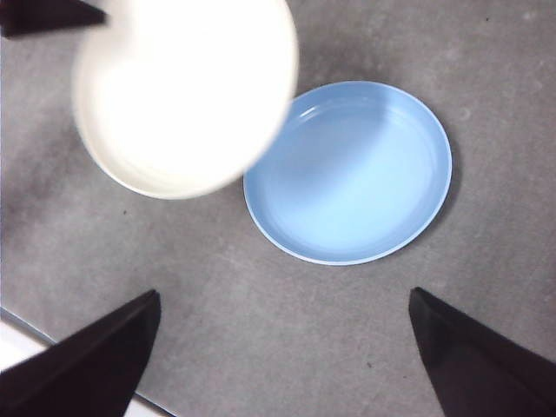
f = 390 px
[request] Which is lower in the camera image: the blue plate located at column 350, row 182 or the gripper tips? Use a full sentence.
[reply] The gripper tips are lower in the camera image.
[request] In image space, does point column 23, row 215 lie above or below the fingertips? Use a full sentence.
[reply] In the 2D image, point column 23, row 215 is above the fingertips.
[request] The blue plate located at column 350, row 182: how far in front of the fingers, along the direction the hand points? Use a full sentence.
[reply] The remaining forward travel before the fingers are even with the blue plate located at column 350, row 182 is 27.2 cm.
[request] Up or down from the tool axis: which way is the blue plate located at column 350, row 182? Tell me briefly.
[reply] Shift down.
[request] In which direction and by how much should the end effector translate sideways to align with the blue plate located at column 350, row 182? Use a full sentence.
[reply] The left/right displacement of the blue plate located at column 350, row 182 relative to the tool tip is 6.6 cm to the right.
